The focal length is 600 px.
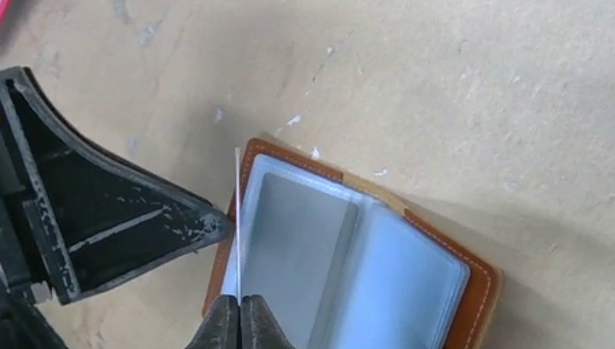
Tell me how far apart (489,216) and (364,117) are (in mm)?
70

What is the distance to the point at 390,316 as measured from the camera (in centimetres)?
22.8

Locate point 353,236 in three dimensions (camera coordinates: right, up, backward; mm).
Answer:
(19, -27, -253)

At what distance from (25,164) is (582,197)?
208 mm

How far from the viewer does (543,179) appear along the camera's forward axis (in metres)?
0.215

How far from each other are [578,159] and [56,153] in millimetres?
198

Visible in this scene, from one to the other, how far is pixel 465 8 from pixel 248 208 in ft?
0.429

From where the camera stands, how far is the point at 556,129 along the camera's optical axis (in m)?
0.214

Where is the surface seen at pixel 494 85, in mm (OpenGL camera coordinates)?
(67, 31, -228)

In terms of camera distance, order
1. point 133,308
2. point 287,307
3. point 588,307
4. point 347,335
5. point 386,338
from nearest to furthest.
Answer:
point 588,307, point 386,338, point 347,335, point 287,307, point 133,308

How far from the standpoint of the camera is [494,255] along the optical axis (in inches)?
8.88

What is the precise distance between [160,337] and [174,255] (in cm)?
11.0

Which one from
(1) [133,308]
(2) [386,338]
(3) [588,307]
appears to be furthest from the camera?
(1) [133,308]

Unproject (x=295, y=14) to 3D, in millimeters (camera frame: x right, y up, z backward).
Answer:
(-7, 74, -290)

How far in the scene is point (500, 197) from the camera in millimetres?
225

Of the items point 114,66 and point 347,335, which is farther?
point 114,66

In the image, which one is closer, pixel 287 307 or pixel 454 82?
pixel 454 82

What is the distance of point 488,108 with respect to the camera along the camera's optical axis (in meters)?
0.229

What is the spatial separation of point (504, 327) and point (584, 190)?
5.6 centimetres

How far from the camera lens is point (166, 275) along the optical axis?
35.6cm

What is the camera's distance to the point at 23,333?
462 millimetres

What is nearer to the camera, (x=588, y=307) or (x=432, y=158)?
(x=588, y=307)

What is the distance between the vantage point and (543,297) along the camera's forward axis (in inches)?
8.39
